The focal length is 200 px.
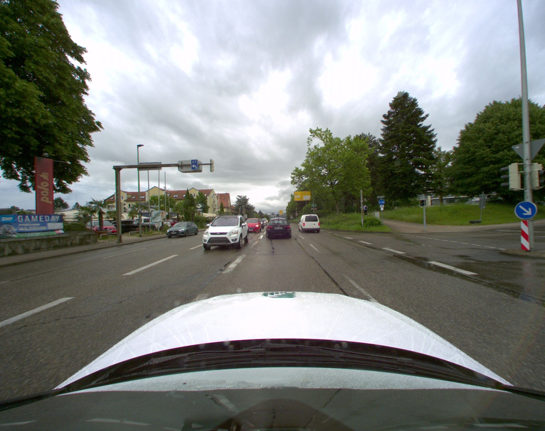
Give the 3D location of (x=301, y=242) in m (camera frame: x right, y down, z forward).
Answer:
(1.50, 1.63, 11.97)

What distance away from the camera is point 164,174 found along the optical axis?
2562 cm

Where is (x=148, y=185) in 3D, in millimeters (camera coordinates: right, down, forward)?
(-13984, -3136, 22249)

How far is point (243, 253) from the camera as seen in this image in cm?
844

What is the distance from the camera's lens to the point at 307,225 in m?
19.1

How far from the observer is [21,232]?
417 inches

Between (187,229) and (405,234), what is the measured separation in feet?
61.4

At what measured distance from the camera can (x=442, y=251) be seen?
8.04 meters

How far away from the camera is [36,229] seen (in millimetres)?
11220

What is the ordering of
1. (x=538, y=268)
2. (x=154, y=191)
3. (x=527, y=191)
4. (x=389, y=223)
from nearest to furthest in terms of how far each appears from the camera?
(x=538, y=268), (x=389, y=223), (x=527, y=191), (x=154, y=191)

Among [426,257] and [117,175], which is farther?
[117,175]

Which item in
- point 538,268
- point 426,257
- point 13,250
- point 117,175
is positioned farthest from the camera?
point 117,175

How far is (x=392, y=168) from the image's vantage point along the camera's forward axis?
32.1 metres

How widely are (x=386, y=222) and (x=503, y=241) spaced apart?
14.4 m

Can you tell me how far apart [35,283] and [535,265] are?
44.2 ft

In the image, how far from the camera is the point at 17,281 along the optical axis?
5.66 m

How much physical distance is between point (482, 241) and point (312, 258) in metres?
9.52

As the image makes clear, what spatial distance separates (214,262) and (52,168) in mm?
14433

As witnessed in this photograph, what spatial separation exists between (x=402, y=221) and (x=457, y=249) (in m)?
18.4

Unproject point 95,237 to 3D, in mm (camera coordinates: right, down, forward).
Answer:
(-13049, 1632, 14745)

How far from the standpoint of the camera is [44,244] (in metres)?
11.5

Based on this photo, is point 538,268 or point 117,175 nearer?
point 538,268

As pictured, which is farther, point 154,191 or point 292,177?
point 154,191
